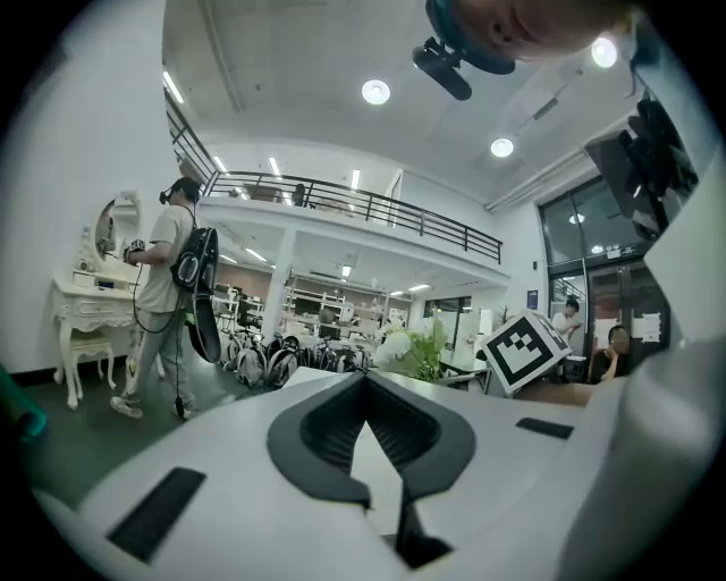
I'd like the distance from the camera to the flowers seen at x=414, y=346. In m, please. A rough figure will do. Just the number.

0.27

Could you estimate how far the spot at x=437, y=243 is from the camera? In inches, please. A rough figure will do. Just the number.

133

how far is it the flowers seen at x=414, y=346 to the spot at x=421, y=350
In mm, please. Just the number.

13

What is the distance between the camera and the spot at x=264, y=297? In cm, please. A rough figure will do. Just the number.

719

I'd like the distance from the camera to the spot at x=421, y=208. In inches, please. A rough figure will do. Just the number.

143

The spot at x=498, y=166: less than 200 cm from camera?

No.

